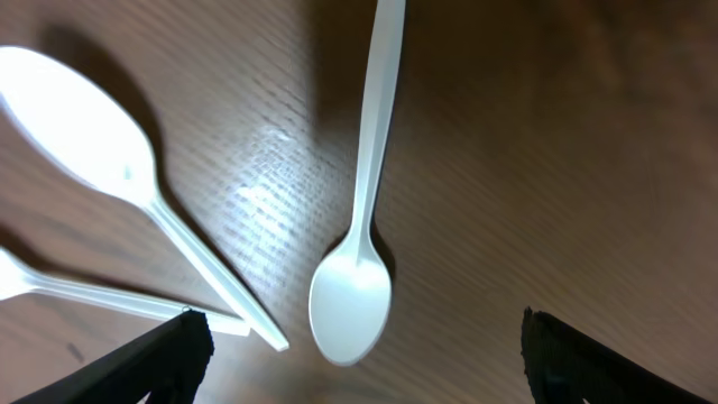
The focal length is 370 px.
To increase the gap between the white plastic spoon @ (x=20, y=279) and the white handle @ (x=232, y=292) by moving only the white plastic spoon @ (x=20, y=279), do I sweep it right or left in the image?
=> left
If the camera photo were rotated 360 degrees, which side of the white handle @ (x=232, y=292) would the white plastic spoon @ (x=20, y=279) appear on: right or left?
=> left
